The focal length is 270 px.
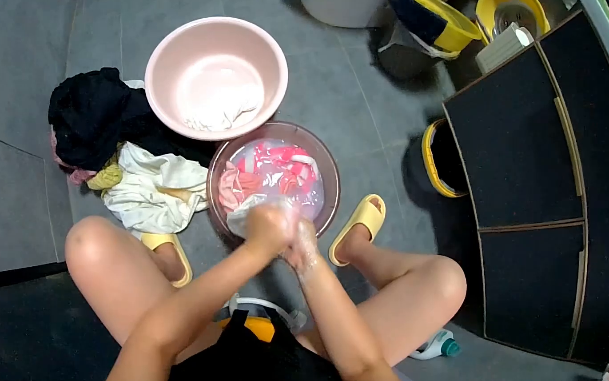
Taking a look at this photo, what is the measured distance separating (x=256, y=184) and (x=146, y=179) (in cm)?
30.3

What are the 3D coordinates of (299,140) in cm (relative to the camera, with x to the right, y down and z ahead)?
(-1.3, -14.0, 76.1)

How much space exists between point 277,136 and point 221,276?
0.490m

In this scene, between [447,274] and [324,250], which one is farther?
[324,250]

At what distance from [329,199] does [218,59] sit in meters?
0.525

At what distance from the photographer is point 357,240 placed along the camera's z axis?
0.752 m

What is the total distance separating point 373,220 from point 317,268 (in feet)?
1.466

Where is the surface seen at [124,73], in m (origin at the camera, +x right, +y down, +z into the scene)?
(-0.586, -0.383, 0.699)

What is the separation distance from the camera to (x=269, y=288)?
31.43 inches

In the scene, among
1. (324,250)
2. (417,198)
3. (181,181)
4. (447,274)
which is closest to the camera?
(447,274)

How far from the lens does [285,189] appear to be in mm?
755

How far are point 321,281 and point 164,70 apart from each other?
0.672 meters

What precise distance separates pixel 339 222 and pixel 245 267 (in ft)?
1.666

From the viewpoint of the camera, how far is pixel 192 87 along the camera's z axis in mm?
695

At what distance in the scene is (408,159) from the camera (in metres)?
0.916

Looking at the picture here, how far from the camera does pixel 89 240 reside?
27.3 centimetres

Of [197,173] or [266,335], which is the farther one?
[197,173]

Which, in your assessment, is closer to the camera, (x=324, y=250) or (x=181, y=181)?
(x=181, y=181)

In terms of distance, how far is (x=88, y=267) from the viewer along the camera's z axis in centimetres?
27.2

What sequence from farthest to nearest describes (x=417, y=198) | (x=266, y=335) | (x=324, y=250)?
1. (x=417, y=198)
2. (x=324, y=250)
3. (x=266, y=335)

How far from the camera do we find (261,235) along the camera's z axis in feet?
1.302

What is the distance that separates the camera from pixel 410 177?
91.1 cm

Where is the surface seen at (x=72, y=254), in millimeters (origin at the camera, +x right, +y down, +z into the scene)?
(-305, 97, 263)
